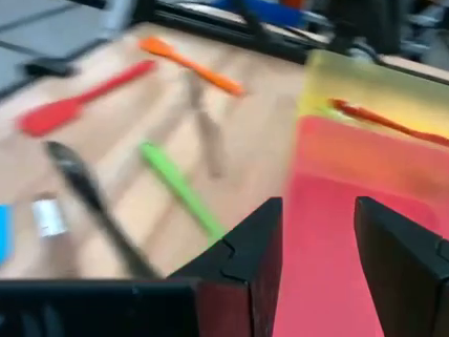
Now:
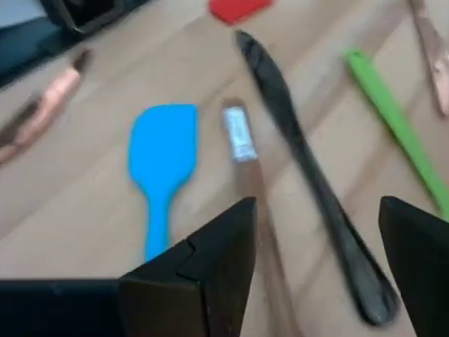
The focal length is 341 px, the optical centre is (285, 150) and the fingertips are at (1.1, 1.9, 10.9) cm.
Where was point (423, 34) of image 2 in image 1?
[203, 123]
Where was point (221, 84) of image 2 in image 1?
[33, 183]
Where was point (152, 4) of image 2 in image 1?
out of view
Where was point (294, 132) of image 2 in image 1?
[99, 208]
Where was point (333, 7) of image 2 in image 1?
[130, 112]
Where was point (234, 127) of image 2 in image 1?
[43, 214]
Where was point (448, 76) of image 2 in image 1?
[220, 149]
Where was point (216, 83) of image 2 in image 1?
[28, 183]
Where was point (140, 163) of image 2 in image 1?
out of view
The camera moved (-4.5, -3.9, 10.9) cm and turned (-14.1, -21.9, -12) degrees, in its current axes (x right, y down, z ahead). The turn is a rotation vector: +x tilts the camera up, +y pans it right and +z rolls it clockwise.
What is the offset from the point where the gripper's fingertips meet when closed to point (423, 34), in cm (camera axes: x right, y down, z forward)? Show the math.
Match in image 1: (203, 123)
Lens distortion: small
Corrected for the turn = (203, 123) rotated by (14.1, 21.9, 12) degrees = (351, 32)
Disparity in x = 351 - 423 = -72 px
Pixels from centre = 351 - 285 = 66 px
Depth = (focal length * move right - pixels from centre * move ahead) / disparity = (341 * (-4.5) - 66 * 10.9) / (-72) = (-1534.5 - 719.4) / (-72) = -2253.9 / (-72) = 31.3 cm
Right of the camera ~ 12.7 cm
Down from the camera ~ -10.8 cm
From the fingertips = (right, down, depth) - fingertips = (12.7, -10.8, 31.3) - (1.1, 1.9, 10.9) = (11.6, -12.7, 20.4) cm
Would the fingertips close on that exact spot? no
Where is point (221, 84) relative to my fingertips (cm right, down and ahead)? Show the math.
Match in image 1: (33, 183)
Lens distortion: small, but the point shifts too little to triangulate reliably
Depth ~ 24.7 cm
Right of the camera = (x - centre x) * depth / focal length = (221 - 285) * 24.7 / 341 = -4.6 cm
Down from the camera = (y - centre y) * depth / focal length = (84 - 150) * 24.7 / 341 = -4.8 cm
From the fingertips = (right, down, depth) - fingertips = (-4.6, -4.8, 24.7) - (1.1, 1.9, 10.9) = (-5.7, -6.7, 13.8) cm
Would the fingertips close on that exact spot? no
